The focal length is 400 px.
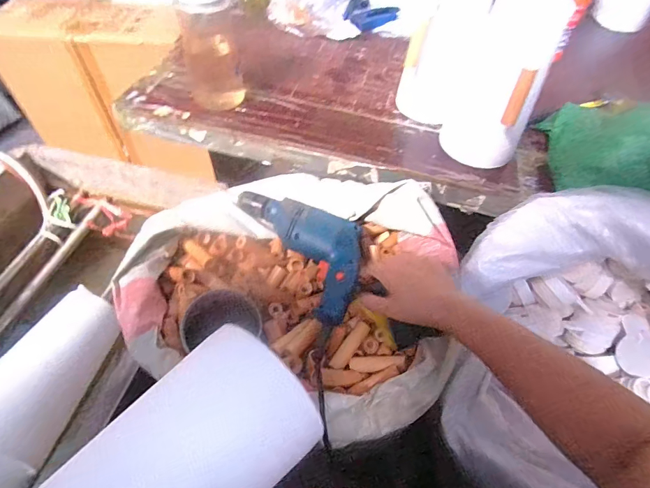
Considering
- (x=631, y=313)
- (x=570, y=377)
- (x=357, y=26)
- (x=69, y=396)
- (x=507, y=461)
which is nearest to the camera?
(x=570, y=377)

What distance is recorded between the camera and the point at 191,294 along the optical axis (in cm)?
57.1

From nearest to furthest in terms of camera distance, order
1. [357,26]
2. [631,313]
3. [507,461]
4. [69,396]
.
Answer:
[507,461] → [69,396] → [631,313] → [357,26]

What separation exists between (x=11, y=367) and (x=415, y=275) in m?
0.52

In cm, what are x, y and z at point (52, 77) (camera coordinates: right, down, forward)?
(-62.4, -38.1, 96.7)

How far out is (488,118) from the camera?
63.8 centimetres

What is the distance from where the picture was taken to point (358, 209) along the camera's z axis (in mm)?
639

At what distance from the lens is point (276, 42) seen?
2.984 feet

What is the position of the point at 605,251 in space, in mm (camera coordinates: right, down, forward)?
(384, 11, 525)

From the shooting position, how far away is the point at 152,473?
0.27 metres

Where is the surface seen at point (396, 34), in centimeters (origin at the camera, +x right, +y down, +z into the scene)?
(16.8, -48.4, 94.2)

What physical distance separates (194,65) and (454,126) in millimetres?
452

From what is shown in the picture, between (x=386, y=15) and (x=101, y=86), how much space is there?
0.69 m

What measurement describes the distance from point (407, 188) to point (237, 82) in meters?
0.36

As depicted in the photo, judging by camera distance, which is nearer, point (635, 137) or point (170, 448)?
point (170, 448)

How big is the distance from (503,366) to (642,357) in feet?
1.30

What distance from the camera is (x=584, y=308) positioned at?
627 millimetres

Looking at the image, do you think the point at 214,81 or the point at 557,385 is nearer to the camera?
the point at 557,385

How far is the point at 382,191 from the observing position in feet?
2.10

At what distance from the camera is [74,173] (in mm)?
827

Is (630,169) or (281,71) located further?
(281,71)

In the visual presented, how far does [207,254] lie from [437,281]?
1.158ft

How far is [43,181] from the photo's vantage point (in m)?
0.85
